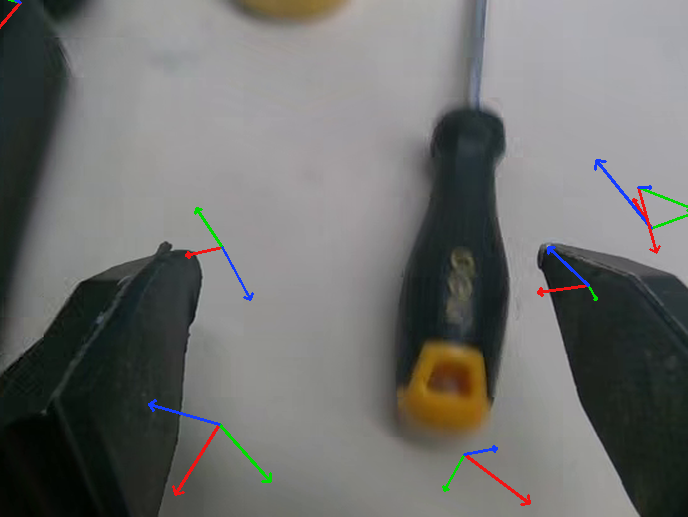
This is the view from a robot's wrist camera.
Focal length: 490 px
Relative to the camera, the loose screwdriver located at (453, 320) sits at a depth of 10.6cm.
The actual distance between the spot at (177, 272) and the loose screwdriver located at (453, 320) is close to 5.8cm.
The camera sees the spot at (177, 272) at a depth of 8.5cm.
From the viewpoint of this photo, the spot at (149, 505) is 6.5cm away.
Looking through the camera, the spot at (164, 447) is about 7.0cm away.
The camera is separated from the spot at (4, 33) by 12.7cm.
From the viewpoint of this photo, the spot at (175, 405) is 7.7cm away.
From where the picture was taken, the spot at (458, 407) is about 10.1cm away.
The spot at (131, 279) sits 7.0cm from the camera.
